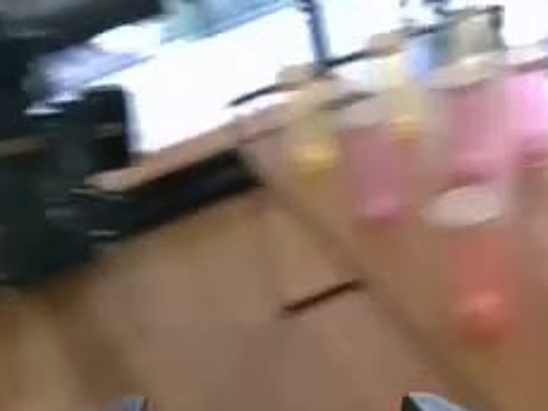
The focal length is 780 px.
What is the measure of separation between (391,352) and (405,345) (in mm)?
12

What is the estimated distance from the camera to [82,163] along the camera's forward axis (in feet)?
1.82

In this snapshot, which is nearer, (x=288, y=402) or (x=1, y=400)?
(x=288, y=402)

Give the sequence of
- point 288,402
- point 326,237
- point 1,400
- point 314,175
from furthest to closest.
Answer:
point 1,400 → point 288,402 → point 314,175 → point 326,237

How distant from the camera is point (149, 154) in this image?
0.92 meters

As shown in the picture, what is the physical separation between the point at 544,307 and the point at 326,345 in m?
0.25

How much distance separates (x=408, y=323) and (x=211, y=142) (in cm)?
58.8

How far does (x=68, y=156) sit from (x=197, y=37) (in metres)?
3.37

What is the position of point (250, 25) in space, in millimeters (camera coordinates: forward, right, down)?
(3851, -124, -858)

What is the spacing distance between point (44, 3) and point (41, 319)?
55.3cm

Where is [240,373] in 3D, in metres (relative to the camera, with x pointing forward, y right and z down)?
(0.562, -0.025, 0.124)

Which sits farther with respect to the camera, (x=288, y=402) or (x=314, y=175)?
(x=288, y=402)

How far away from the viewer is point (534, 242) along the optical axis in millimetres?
378

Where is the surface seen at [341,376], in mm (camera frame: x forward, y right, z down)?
(538, 46, 120)

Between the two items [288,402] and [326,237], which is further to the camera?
[288,402]

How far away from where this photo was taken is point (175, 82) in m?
3.49

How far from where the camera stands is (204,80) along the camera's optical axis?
133.82 inches

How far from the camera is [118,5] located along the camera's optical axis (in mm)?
1059

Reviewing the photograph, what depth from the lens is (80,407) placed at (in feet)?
1.85

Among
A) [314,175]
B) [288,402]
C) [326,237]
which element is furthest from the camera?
[288,402]

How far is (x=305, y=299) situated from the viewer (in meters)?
0.62

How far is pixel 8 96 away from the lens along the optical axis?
545mm

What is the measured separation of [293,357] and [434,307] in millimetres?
229
